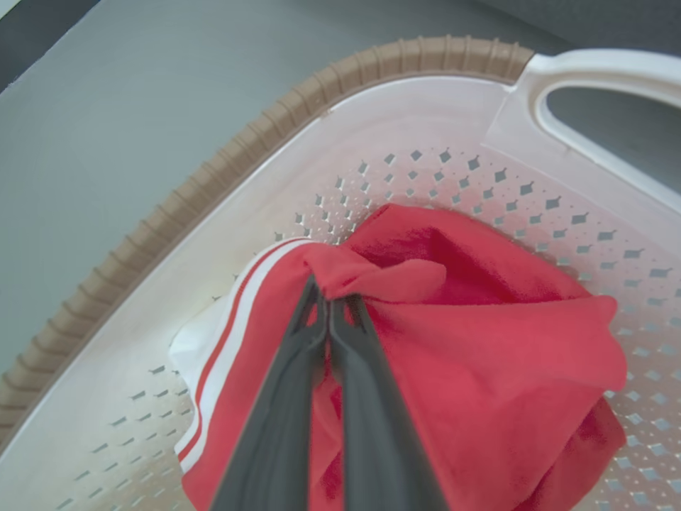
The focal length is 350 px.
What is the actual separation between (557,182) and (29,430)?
0.214 metres

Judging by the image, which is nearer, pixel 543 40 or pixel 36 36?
pixel 543 40

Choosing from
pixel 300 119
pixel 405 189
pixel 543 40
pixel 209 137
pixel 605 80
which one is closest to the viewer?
pixel 605 80

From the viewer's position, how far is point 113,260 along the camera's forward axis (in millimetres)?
106

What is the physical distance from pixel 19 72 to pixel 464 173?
1.431ft

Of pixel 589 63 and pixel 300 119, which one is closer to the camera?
pixel 589 63

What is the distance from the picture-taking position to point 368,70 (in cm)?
12.7

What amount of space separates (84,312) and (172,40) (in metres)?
0.330

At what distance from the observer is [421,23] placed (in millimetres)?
317

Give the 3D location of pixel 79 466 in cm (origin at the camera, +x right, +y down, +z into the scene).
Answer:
(-11.0, 8.9, 13.3)

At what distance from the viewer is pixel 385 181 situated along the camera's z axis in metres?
0.184

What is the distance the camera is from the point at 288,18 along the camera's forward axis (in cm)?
33.6

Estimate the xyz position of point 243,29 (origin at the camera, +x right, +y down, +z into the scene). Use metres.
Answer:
(-0.093, -0.218, 0.334)

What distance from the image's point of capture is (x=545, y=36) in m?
0.253

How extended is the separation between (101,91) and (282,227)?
28.5 cm

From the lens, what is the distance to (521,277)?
167mm

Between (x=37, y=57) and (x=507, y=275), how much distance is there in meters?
0.468

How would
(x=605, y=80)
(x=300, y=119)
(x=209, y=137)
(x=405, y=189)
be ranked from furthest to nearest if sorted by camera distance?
(x=209, y=137) → (x=405, y=189) → (x=300, y=119) → (x=605, y=80)

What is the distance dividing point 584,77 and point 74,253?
0.346 m

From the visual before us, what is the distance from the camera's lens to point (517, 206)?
0.532 feet

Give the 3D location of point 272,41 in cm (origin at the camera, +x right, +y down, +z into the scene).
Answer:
(-6.4, -20.3, 33.0)

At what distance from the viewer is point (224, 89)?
317 millimetres

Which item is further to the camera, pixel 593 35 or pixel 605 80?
pixel 593 35
